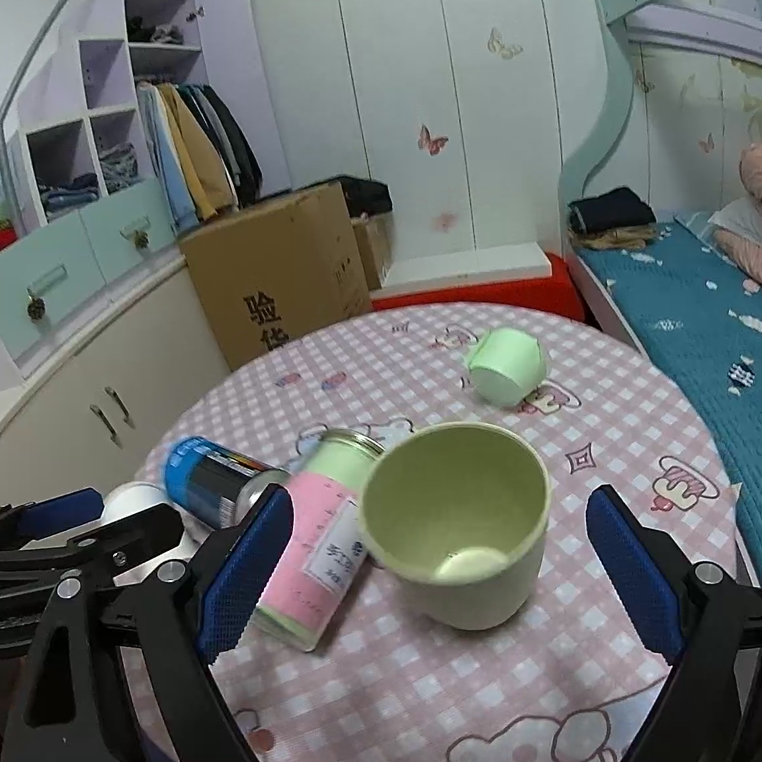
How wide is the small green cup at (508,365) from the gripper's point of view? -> 68 mm
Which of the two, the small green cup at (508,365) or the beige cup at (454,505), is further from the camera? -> The small green cup
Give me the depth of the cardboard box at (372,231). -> 1449 mm
